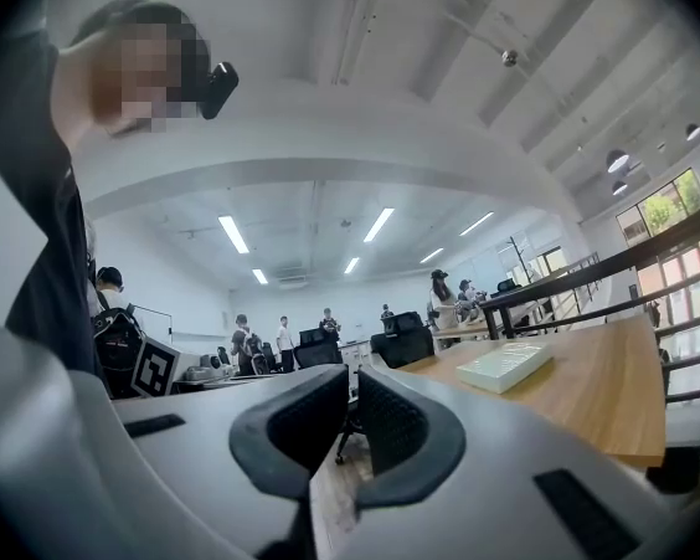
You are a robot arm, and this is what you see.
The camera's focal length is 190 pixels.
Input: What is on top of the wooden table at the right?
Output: A white box
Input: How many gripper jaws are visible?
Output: Two
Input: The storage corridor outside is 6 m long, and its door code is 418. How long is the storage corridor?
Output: 6 m
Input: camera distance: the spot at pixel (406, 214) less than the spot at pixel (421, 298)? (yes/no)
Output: yes
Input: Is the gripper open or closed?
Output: The gripper is slightly open, with a narrow gap at the tips.
